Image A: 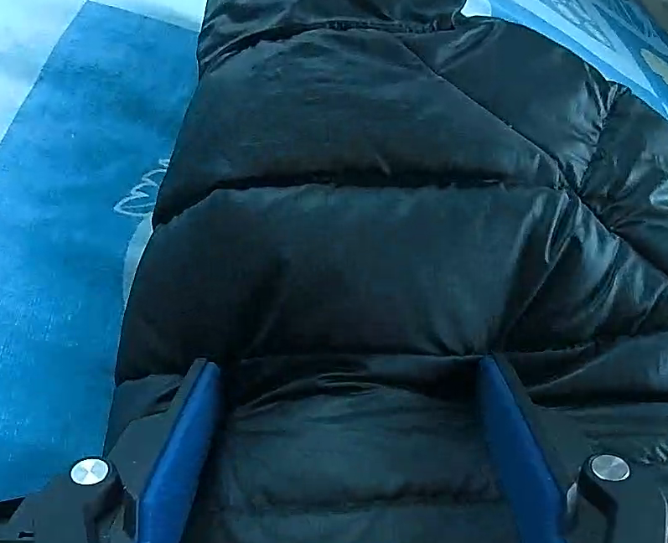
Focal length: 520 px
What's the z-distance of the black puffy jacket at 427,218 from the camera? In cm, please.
The depth is 11.7 cm.

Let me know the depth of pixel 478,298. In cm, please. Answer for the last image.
Roughly 11.5 cm.

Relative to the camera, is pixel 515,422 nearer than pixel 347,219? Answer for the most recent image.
yes

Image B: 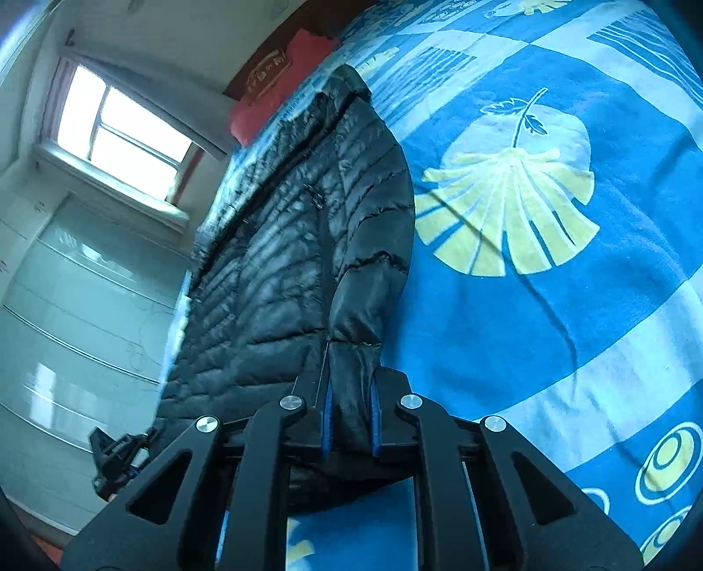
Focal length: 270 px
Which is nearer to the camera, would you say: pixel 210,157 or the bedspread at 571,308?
The bedspread at 571,308 is closer to the camera.

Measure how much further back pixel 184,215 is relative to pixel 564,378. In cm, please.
Just about 190.6 cm.

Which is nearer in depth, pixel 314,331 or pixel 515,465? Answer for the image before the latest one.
Pixel 515,465, by the look of it.

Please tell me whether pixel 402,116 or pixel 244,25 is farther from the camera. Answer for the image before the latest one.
Pixel 244,25, I'd say.

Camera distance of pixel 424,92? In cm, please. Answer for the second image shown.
22.9 cm from the camera.

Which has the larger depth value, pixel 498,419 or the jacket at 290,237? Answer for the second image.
The jacket at 290,237 sits farther back.

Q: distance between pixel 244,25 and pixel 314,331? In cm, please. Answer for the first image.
Estimated: 9.8 cm.

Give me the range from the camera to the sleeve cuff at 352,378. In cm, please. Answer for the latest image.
Depth: 10.1 cm.

